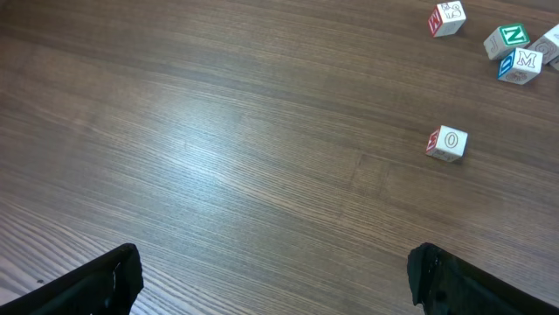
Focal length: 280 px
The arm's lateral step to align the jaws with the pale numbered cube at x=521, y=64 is 30.3cm right.
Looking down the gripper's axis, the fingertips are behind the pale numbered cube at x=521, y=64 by 29.9cm.
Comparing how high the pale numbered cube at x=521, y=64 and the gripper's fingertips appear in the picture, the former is higher.
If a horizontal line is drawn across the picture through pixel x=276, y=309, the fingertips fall above it.
